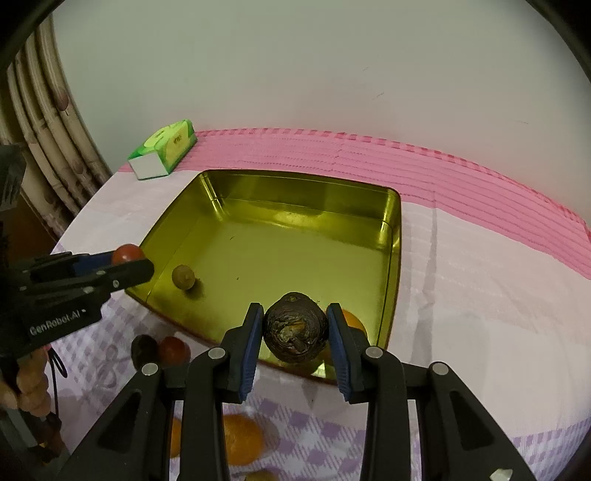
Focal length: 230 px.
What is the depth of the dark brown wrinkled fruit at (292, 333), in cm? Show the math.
Actual size ≈ 3.4 cm
Opposite edges: (272, 354), (319, 307)
Size in the image = √((319 − 272)² + (354 − 307)²) = 66 px
Distance = focal length × actual size ÷ size in the image = 230 × 3.4 ÷ 66 = 11.8 cm
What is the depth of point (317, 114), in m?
0.360
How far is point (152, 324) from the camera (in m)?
0.197
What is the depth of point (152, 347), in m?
0.160
